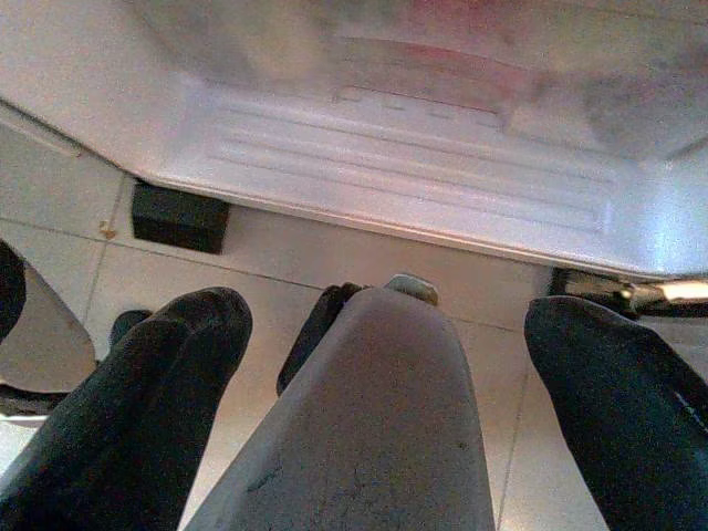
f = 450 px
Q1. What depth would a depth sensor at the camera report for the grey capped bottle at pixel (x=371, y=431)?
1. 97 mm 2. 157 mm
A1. 1. 97 mm

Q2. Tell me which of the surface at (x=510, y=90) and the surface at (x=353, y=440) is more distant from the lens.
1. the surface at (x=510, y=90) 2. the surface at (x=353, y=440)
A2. 1. the surface at (x=510, y=90)

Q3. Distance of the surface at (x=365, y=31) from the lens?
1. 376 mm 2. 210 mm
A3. 1. 376 mm

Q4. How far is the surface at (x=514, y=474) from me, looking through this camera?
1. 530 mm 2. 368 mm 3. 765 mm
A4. 1. 530 mm

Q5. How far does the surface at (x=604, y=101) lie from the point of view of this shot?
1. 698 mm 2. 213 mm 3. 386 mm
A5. 3. 386 mm

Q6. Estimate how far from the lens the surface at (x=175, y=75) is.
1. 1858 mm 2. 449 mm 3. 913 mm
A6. 2. 449 mm

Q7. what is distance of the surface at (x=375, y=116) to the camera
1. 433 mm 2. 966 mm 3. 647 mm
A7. 1. 433 mm

